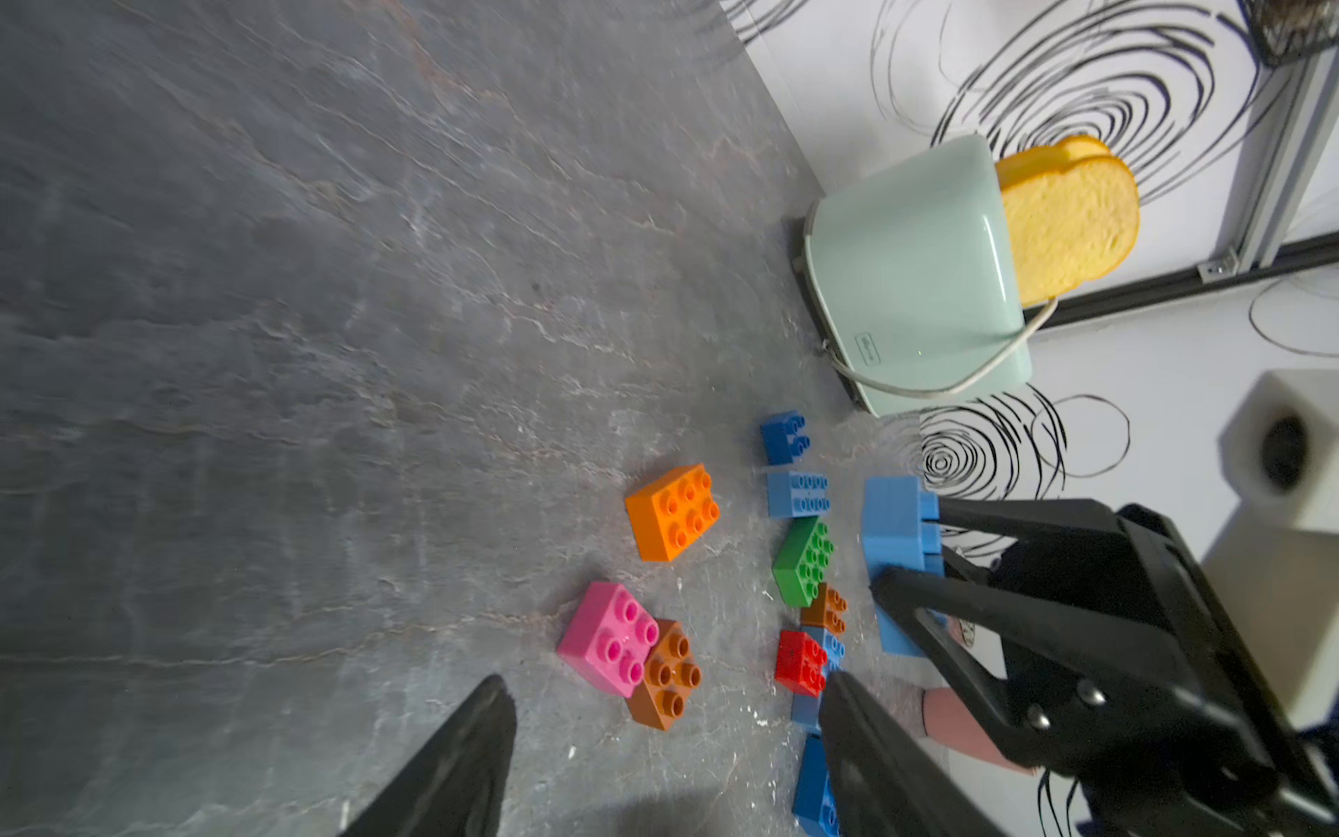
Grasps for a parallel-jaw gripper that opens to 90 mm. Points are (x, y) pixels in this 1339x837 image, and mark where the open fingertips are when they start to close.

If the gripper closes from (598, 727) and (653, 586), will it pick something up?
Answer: Yes

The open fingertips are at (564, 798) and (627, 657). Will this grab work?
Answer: No

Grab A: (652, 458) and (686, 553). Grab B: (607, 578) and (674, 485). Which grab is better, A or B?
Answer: A

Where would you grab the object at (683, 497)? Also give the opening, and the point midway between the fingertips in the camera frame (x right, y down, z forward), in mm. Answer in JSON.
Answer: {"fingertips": [[652, 458], [681, 560]], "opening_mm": 55, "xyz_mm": [2, 43, 250]}

